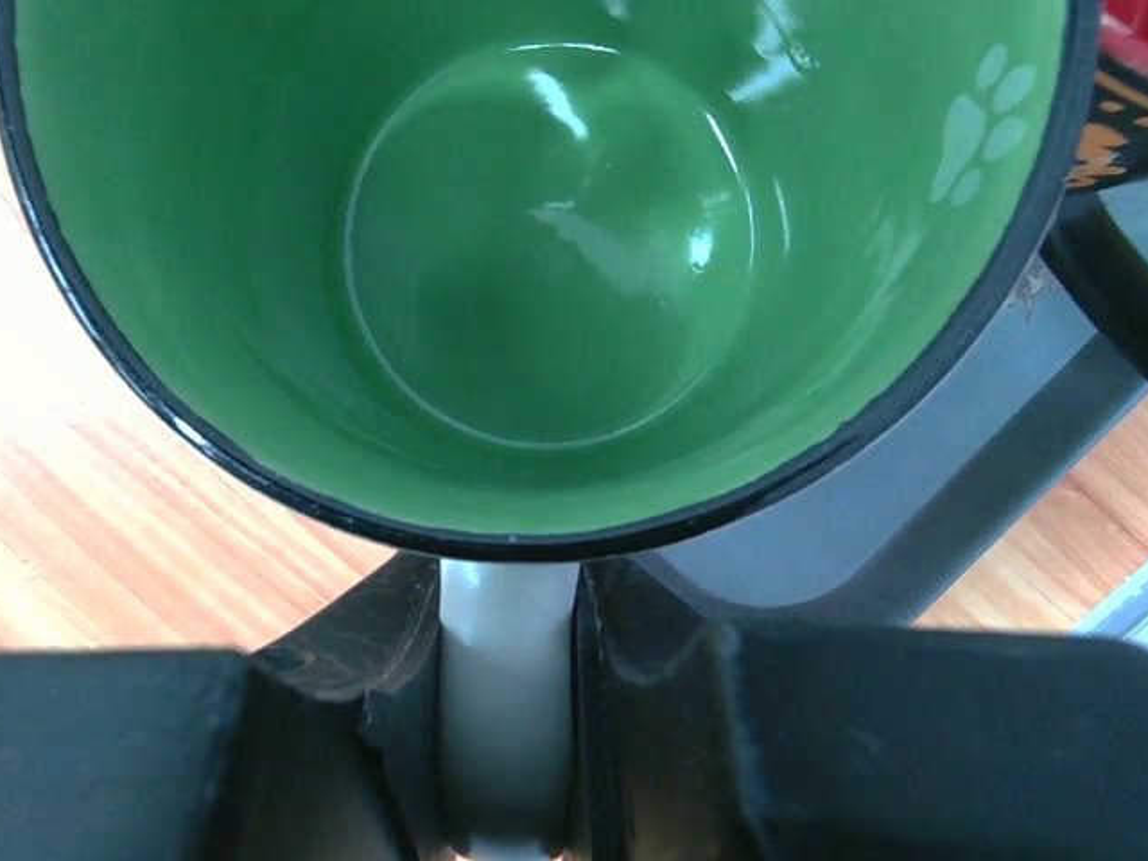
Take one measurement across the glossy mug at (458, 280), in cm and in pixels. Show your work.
True size ≈ 9.6 cm
Opposite edges: (58, 280), (1012, 280)
Size in pixels = 1012 − 58 = 954 px
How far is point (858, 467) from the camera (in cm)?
20.6
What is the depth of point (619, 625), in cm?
8.7
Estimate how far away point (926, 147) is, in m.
0.094
